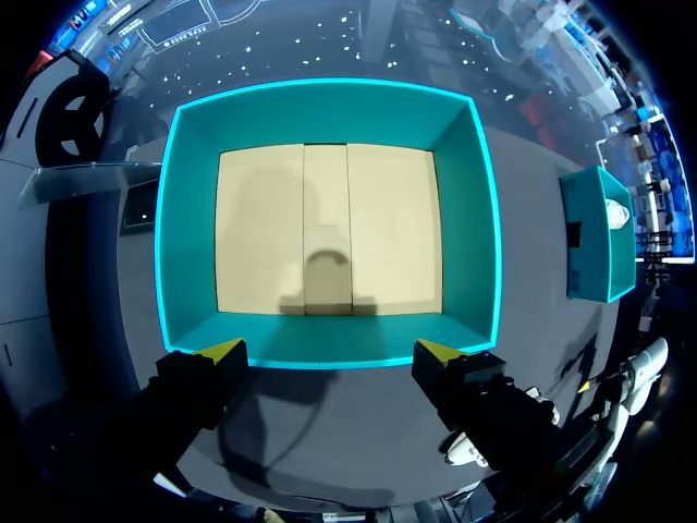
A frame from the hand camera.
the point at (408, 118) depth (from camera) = 255 mm
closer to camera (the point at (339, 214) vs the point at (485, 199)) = the point at (485, 199)
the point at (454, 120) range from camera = 241 mm
